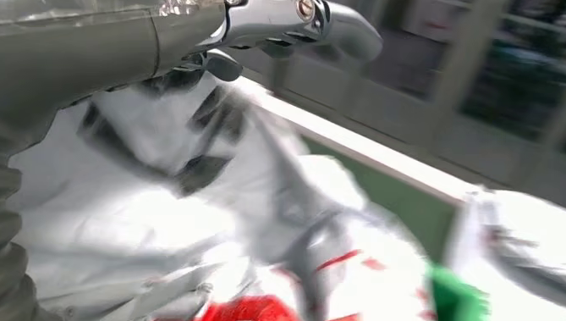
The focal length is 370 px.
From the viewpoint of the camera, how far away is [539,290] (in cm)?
39.0

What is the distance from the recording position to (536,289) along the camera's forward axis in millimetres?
391

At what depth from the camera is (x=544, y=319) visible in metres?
0.366

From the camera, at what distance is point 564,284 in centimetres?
39.1

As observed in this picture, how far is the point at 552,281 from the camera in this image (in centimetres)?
39.5

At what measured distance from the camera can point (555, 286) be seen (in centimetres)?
39.4

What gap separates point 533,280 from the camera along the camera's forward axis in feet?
1.309

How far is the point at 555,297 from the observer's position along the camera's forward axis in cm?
38.4

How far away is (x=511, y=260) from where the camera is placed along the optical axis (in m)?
0.414
